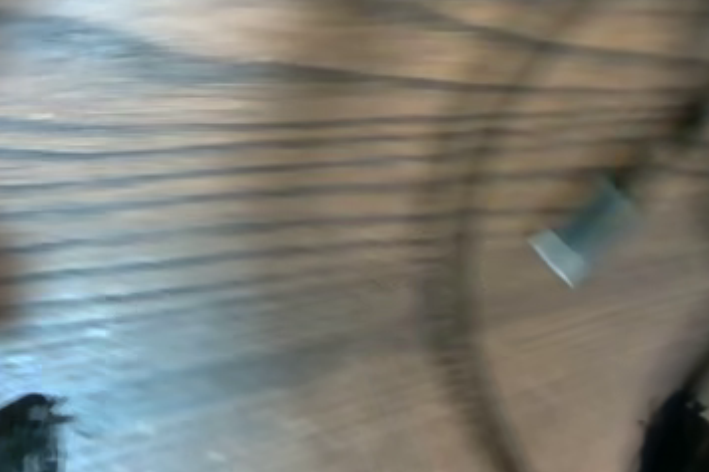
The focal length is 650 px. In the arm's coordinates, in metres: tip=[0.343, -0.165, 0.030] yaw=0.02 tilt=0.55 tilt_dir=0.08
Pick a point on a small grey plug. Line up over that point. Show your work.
Small grey plug: at (580, 236)
Where the gripper would land: (245, 298)
Gap right in the picture ≈ 0.097 m
Gap up in the picture ≈ -0.011 m (as if seen from straight overhead; perspective puts the point's pixel above the landing spot)
Picture right, in the arm's axes = (cos(yaw), sin(yaw)) = (cos(0.02), sin(0.02)) = (1.000, 0.020)
Picture up, in the arm's axes = (-sin(yaw), cos(yaw)) = (-0.020, 1.000)
Move = gap right × picture right + gap up × picture up = 0.097 × (1.000, 0.020) + (-0.011) × (-0.020, 1.000) = (0.097, -0.009) m
New position = tip + move = (0.343, -0.165) + (0.097, -0.009) = (0.440, -0.174) m
Distance to move = √(0.097² + (-0.009)²) = 0.097 m
Lined up before the move (within 0.02 m)? 0.097 ≥ 0.02, so no
